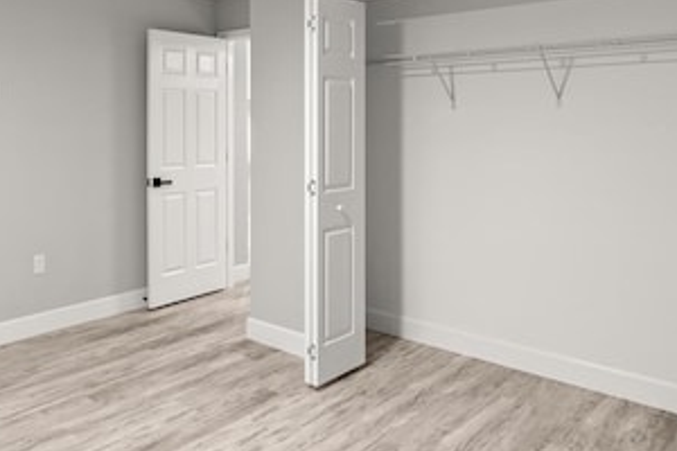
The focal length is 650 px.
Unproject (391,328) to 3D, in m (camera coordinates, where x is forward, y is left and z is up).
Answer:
(4.81, -0.31, -0.68)

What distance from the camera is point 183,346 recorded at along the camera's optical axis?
174 inches

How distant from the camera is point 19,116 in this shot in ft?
13.6

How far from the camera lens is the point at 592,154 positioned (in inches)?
156

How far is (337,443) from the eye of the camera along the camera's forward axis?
328 centimetres

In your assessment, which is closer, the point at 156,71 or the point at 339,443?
the point at 339,443

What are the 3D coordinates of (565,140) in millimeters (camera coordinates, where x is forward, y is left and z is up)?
(4025, -1235, 505)

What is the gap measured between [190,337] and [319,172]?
169cm

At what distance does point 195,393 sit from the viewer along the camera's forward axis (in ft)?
12.1

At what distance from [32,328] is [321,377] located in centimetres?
209

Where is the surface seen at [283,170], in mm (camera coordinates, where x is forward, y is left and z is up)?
(4386, 384, 373)

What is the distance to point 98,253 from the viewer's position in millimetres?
4841

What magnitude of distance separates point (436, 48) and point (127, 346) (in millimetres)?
2839

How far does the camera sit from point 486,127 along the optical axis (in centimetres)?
427

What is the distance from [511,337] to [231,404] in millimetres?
1772

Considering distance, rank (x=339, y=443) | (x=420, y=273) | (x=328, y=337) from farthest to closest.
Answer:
1. (x=420, y=273)
2. (x=328, y=337)
3. (x=339, y=443)

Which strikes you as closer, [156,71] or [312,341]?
[312,341]

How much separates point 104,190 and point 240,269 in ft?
5.83

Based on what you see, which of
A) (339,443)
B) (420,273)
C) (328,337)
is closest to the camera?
(339,443)

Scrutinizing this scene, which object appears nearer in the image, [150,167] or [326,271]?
[326,271]

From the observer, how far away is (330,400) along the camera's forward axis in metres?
3.74

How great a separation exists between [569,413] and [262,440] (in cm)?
158

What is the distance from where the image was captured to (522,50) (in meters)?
4.03
